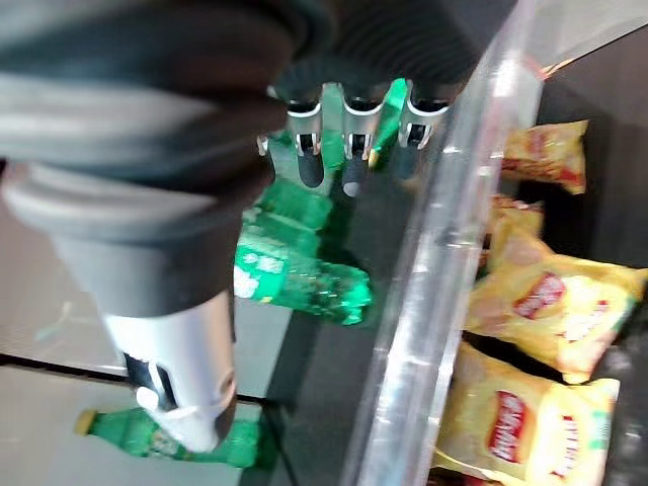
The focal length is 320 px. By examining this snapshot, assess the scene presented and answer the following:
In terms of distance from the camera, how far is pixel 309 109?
0.147 meters

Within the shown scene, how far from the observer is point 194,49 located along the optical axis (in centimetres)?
4.2

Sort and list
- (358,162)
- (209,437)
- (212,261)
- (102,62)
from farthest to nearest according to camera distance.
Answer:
(358,162)
(209,437)
(212,261)
(102,62)

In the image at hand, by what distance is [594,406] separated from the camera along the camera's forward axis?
0.387 meters

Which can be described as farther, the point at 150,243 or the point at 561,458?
the point at 561,458

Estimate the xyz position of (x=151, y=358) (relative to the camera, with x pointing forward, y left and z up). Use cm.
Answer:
(6.8, 3.3, -2.1)

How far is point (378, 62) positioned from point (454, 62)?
0.021 m

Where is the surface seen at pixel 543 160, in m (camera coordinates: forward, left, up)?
(0.597, -0.437, 0.183)

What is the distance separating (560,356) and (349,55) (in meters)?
0.499

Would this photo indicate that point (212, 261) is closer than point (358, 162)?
Yes

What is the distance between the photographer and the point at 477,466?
1.252ft

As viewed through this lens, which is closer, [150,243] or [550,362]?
[150,243]

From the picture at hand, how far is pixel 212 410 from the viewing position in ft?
0.263

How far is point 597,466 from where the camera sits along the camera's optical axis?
0.367 m

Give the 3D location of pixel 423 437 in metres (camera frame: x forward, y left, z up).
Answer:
(0.193, -0.069, -0.108)

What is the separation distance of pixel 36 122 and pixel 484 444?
49.0 centimetres

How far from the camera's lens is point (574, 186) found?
1.899 feet

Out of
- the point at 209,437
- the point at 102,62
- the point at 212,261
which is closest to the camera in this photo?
the point at 102,62

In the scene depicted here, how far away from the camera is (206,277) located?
0.062m

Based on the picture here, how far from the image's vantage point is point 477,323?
0.466 metres

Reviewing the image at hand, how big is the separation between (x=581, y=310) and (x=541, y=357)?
0.263ft

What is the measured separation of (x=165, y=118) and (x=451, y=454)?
0.484 meters
